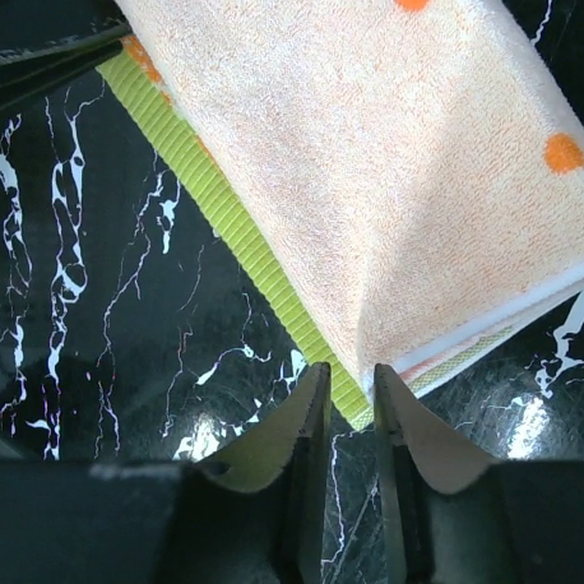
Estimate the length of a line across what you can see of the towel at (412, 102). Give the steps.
Real span ≈ 13.8 cm
Edges: (221, 233), (519, 29)
Apparent span = √((519 - 221)² + (233 - 29)²) = 361 px
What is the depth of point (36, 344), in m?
0.306
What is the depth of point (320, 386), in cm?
12.6
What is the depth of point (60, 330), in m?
0.294
